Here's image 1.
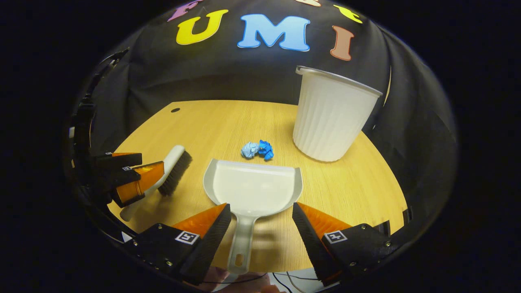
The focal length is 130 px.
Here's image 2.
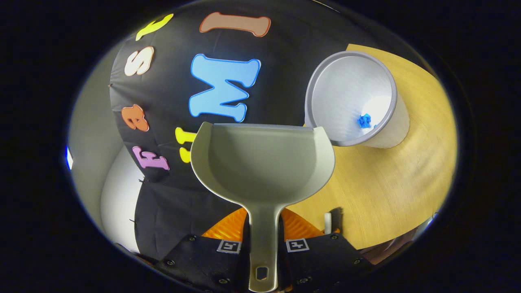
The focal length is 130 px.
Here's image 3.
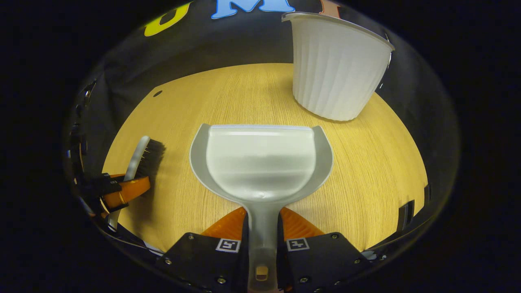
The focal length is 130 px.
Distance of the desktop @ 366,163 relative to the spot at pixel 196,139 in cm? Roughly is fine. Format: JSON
{"answer_cm": 28}

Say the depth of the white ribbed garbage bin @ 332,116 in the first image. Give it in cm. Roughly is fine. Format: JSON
{"answer_cm": 24}

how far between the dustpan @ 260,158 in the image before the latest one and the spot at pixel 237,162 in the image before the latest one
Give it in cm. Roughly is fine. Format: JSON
{"answer_cm": 3}

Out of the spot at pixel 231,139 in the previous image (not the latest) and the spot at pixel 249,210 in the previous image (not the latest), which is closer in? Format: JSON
{"answer": "spot at pixel 249,210 in the previous image (not the latest)"}

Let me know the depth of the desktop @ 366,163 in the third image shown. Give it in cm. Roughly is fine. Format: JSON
{"answer_cm": 17}

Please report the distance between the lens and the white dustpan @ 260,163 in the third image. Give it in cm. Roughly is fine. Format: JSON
{"answer_cm": 18}

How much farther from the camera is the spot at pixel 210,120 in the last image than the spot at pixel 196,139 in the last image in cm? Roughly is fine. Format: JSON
{"answer_cm": 7}

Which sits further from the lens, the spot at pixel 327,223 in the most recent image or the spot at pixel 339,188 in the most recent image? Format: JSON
{"answer": "spot at pixel 339,188 in the most recent image"}

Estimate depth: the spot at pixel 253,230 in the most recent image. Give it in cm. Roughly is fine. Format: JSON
{"answer_cm": 9}

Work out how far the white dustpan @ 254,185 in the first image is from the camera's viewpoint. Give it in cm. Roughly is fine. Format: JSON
{"answer_cm": 28}

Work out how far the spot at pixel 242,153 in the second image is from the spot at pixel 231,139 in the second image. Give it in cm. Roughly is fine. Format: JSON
{"answer_cm": 3}

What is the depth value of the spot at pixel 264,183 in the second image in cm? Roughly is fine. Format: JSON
{"answer_cm": 15}

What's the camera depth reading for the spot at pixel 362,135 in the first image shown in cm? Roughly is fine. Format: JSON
{"answer_cm": 49}

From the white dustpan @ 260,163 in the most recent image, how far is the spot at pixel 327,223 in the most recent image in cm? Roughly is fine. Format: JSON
{"answer_cm": 13}

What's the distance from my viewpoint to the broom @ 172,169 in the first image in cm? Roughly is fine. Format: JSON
{"answer_cm": 25}

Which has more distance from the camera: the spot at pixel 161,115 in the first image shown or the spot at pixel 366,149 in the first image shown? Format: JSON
{"answer": "spot at pixel 161,115 in the first image shown"}

